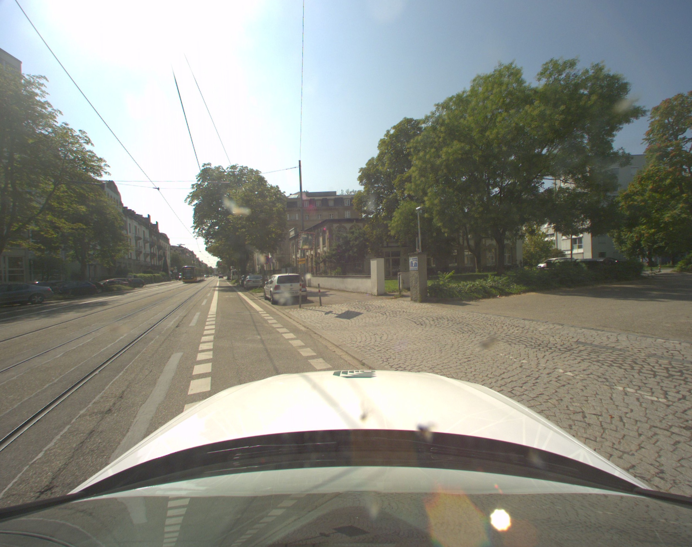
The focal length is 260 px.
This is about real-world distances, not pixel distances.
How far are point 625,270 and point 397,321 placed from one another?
18.7 metres

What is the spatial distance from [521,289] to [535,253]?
4316cm

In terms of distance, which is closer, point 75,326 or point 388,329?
point 388,329

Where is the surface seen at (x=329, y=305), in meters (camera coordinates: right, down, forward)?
(-0.90, 1.36, 10.81)

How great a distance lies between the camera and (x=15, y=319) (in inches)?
409

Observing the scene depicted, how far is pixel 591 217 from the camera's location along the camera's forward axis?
1494 cm

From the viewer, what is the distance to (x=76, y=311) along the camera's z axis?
39.6 ft

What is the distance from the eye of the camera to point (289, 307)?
11062 mm

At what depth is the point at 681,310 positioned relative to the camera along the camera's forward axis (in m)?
6.73

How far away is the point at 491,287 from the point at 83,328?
14.4 m

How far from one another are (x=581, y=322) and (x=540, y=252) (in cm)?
4935

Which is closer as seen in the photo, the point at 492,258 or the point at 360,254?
the point at 360,254

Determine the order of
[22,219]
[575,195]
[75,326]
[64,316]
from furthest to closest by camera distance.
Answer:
[22,219], [575,195], [64,316], [75,326]

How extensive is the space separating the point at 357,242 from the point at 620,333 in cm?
2247

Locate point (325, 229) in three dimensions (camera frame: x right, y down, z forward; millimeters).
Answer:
(-3378, -5621, 35098)

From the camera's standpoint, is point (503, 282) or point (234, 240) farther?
point (234, 240)

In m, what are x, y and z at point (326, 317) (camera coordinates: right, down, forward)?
(-0.81, 1.45, 8.40)

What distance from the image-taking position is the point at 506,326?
590 cm

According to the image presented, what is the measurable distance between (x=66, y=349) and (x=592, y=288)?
62.4 ft

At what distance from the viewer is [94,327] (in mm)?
7914

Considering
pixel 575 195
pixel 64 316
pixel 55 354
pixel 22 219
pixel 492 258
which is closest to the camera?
pixel 55 354

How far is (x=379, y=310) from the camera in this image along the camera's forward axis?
29.7 ft

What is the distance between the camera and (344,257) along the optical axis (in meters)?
27.6
